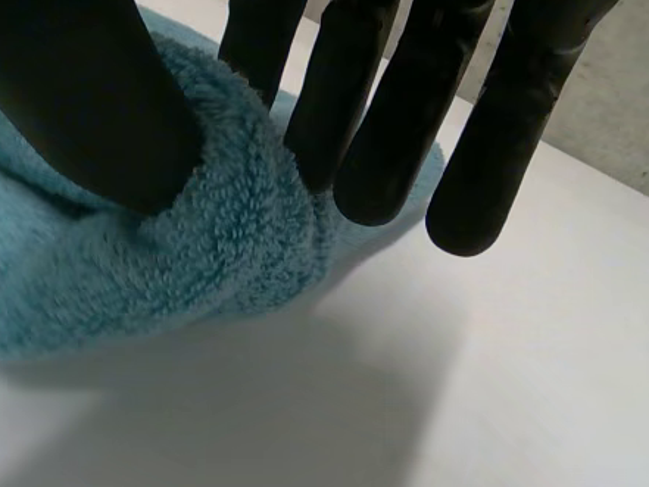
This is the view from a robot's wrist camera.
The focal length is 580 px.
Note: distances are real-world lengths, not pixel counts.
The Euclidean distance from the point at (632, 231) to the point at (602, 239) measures 5.3 centimetres.
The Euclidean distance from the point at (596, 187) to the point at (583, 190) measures 2.9 centimetres.
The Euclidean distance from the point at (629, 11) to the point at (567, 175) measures 17.1 centimetres.
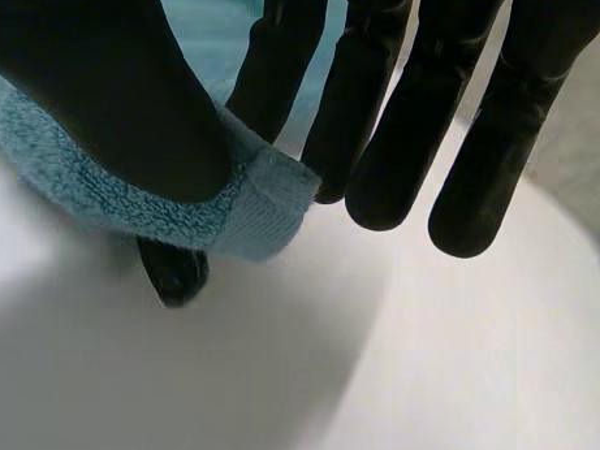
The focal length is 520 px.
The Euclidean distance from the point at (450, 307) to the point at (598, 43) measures 43.4 centimetres.
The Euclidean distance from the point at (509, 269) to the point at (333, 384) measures 23.5 centimetres.
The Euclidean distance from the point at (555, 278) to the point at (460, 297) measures 18.3 centimetres.
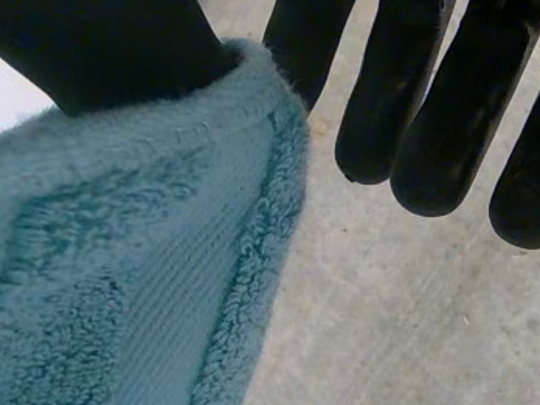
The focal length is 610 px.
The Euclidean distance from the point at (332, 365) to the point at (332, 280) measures 10.3 centimetres.
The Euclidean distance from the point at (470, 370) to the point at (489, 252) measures 13.2 centimetres.
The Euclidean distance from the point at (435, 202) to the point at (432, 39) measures 4.0 centimetres.
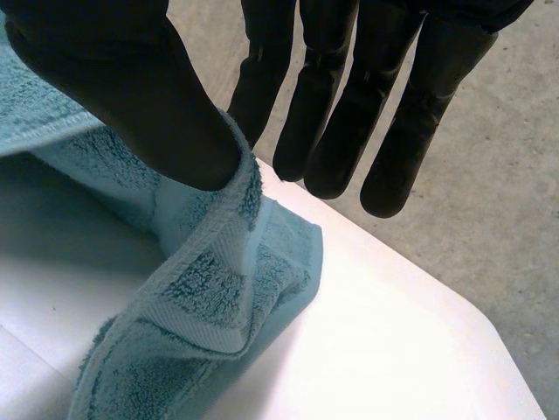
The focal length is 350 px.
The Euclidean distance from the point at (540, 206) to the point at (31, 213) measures 68.8 centimetres.
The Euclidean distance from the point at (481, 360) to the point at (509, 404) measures 6.2 centimetres.
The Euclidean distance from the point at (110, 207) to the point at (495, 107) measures 58.3 centimetres.
